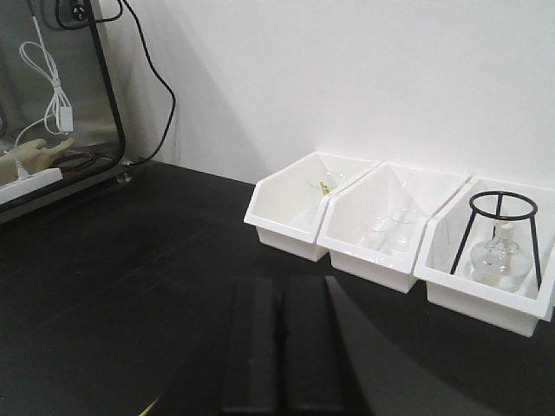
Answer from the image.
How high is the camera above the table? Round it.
0.40 metres
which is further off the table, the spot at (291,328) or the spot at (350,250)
The spot at (291,328)
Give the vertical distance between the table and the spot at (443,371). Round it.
0.00 metres
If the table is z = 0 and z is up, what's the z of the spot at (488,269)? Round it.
0.03 metres
